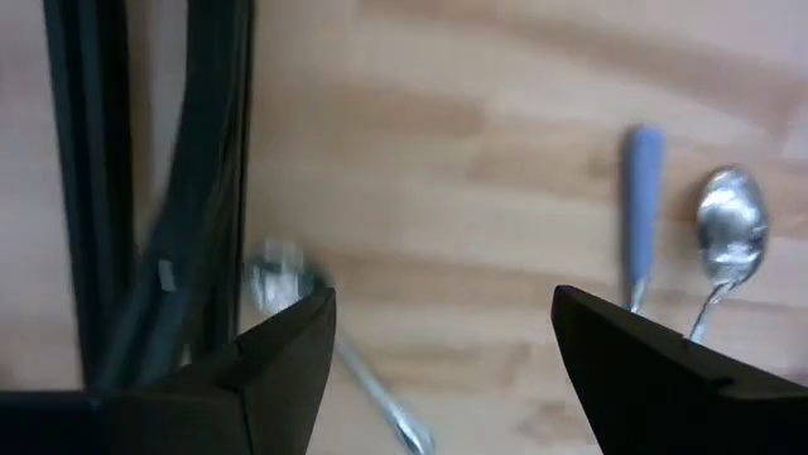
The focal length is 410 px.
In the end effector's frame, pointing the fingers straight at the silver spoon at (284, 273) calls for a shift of 3.1 in to the left and 1.7 in down.
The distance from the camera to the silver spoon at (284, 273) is 8.8 in.
